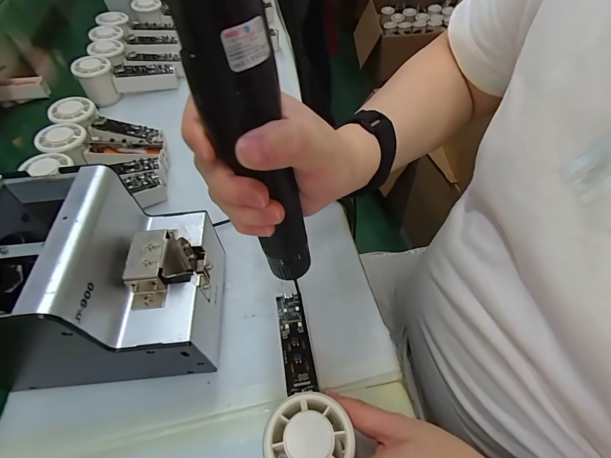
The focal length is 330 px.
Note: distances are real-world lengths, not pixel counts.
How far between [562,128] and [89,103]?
0.54 m

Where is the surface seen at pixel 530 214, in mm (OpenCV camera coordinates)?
(143, -9, 214)

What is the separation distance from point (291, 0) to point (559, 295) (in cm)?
156.2

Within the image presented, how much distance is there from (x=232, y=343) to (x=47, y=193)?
19.7 centimetres

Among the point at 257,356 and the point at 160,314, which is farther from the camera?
the point at 257,356

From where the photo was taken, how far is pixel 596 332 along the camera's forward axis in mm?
180

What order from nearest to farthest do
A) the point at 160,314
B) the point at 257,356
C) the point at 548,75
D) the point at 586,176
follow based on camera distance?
the point at 586,176, the point at 548,75, the point at 160,314, the point at 257,356

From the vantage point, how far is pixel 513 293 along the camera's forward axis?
223 mm

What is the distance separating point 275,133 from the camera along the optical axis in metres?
0.16

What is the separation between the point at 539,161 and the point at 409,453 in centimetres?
19.4

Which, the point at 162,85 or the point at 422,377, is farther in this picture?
the point at 162,85

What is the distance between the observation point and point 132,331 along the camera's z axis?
24.1cm

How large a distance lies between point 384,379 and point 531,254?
15.3 centimetres

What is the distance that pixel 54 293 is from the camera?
0.19 metres

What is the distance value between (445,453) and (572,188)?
0.18m

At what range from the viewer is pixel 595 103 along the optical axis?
0.18m

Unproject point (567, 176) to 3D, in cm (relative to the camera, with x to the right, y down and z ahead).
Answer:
(15.0, -3.0, 19.2)

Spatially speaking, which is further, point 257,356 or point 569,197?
point 257,356

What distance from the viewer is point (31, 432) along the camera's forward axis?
272mm

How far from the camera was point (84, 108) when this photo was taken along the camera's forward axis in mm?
457

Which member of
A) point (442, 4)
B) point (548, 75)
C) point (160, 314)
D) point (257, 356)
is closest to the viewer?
point (548, 75)

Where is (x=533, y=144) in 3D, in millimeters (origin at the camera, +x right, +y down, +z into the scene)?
(143, -53, 210)

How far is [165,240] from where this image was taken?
26.3cm
